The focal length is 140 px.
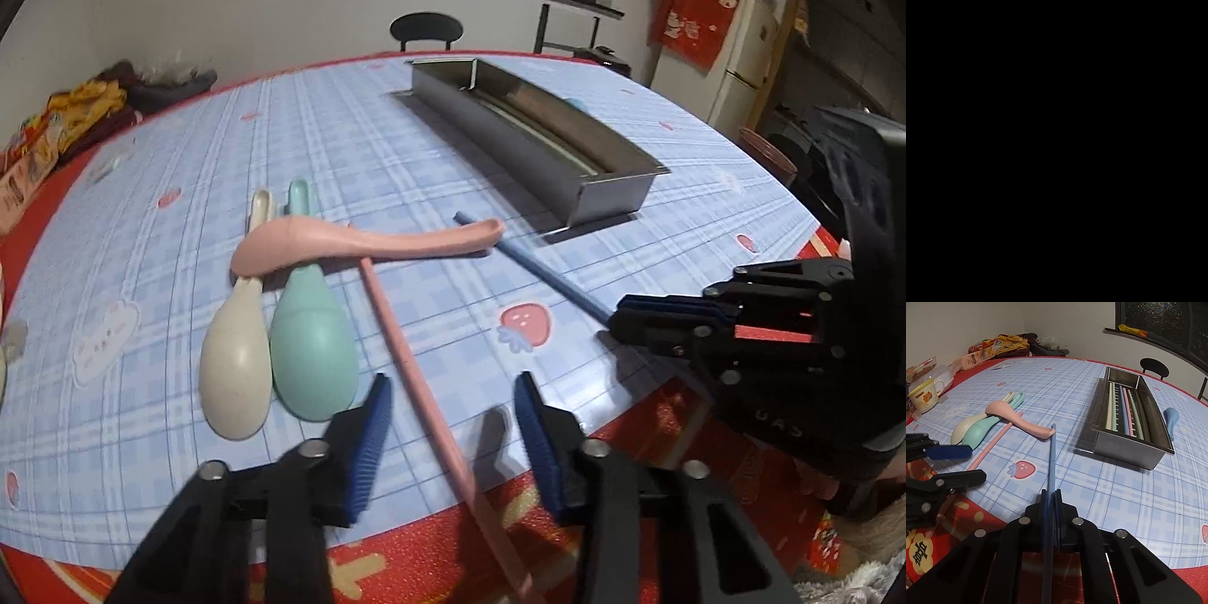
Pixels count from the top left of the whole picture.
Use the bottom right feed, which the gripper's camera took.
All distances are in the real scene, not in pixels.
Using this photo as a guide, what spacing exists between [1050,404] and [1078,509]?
186mm

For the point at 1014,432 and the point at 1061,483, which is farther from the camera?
the point at 1014,432

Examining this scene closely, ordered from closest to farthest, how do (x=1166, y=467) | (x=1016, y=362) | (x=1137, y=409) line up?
(x=1166, y=467) → (x=1137, y=409) → (x=1016, y=362)

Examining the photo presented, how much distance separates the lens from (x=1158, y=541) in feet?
0.306

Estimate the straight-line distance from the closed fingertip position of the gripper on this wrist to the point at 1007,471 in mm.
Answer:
58

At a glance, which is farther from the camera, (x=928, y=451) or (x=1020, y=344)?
(x=1020, y=344)

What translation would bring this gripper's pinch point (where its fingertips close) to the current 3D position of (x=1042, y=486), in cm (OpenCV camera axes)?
(-1.0, -0.6, 1.1)

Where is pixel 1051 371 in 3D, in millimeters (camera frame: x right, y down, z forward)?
(-13, -245, 381)

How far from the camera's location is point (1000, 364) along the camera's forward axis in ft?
1.686

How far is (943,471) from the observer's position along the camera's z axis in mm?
150

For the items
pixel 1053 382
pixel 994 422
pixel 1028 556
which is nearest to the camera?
pixel 1028 556

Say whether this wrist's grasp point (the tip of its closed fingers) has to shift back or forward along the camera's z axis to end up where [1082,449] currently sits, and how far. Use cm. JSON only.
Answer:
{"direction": "forward", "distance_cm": 4.3}

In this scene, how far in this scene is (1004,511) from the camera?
121 mm

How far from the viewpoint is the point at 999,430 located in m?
0.199

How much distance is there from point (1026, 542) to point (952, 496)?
0.399 feet

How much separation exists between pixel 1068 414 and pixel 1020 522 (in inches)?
7.17

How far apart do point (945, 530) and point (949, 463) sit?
0.096 m

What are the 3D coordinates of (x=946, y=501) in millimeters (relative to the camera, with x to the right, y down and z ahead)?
(-126, 56, 120)

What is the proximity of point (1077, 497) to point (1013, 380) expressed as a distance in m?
0.353

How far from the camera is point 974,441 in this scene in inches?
6.70

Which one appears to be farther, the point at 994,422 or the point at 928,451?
the point at 994,422

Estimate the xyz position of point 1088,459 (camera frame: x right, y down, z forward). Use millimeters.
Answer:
(36, 7, 161)

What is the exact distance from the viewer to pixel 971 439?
0.559 ft

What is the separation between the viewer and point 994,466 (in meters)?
0.156

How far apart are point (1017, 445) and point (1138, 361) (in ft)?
4.312

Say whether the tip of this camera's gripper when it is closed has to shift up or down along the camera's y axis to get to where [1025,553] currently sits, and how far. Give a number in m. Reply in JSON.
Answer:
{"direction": "down", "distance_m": 0.044}

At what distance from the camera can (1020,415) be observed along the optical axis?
0.721 feet
